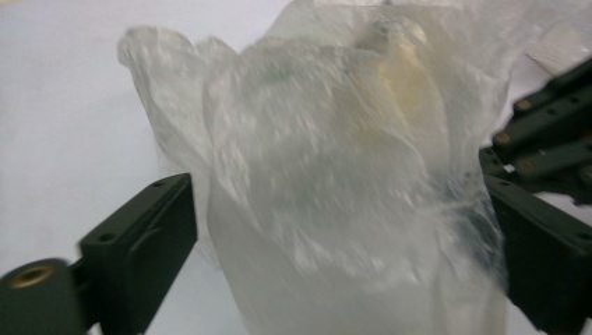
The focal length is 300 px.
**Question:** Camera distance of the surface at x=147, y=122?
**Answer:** Somewhere near 0.260 metres.

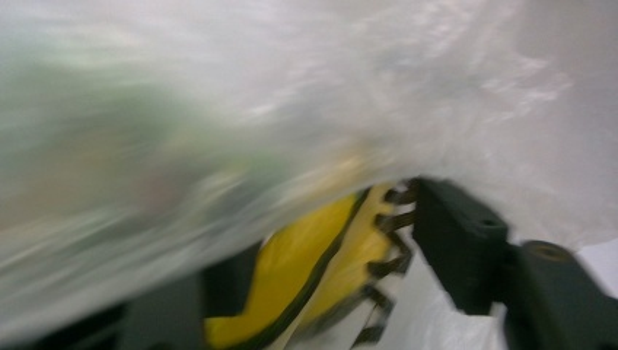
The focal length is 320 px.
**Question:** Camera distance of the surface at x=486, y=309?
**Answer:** Somewhere near 0.071 metres.

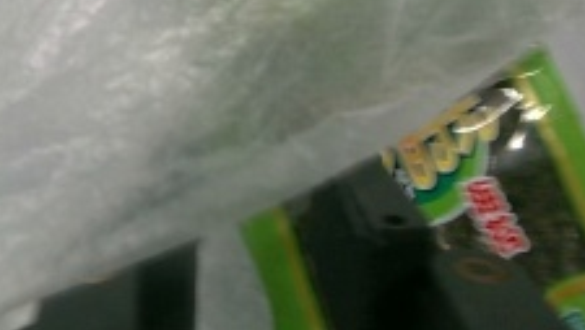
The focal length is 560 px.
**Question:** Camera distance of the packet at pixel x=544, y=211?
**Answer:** Somewhere near 0.159 metres.

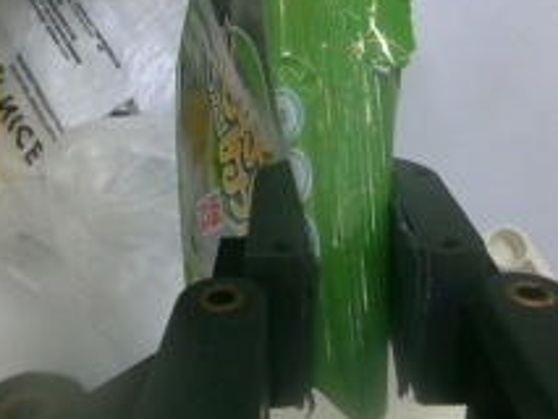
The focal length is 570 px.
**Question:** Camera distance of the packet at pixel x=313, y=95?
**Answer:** Somewhere near 0.088 metres.

